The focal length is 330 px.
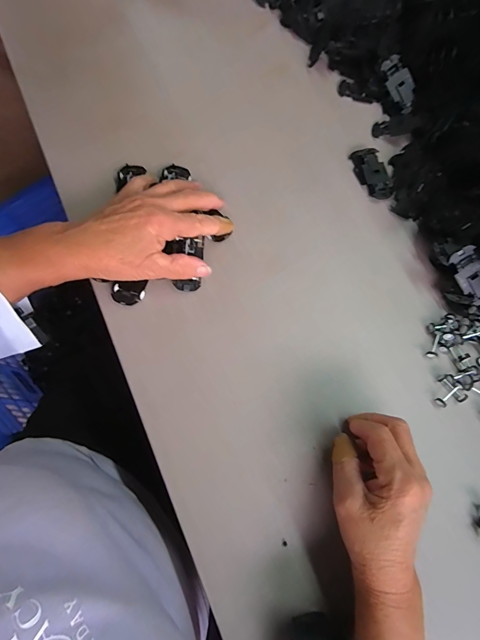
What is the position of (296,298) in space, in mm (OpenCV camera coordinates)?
(65, -23, 362)

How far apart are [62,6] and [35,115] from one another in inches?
7.54

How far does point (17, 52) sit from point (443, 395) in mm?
615

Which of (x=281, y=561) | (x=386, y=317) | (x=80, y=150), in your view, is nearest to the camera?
(x=281, y=561)

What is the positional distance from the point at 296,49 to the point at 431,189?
0.27m

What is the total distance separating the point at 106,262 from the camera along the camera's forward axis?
0.30m

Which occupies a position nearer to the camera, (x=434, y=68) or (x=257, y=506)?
(x=257, y=506)

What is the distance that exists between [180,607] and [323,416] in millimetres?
205

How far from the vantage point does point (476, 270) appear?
313mm

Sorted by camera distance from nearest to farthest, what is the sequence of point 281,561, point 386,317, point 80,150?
point 281,561, point 386,317, point 80,150

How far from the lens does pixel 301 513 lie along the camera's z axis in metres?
0.28

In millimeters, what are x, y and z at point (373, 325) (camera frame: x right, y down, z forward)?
(144, 7, 342)

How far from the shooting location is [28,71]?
1.363 ft

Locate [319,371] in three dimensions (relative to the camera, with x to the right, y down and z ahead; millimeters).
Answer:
(84, 55, 335)

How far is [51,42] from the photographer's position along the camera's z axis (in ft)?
1.47

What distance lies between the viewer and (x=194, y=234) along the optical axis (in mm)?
329

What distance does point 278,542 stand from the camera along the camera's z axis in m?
0.27

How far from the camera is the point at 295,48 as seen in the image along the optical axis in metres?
0.45

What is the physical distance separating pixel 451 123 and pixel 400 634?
0.47 meters

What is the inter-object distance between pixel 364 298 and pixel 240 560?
280 mm

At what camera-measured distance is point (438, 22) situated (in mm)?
379

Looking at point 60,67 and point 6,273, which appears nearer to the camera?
point 6,273

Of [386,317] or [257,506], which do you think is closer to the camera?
[257,506]
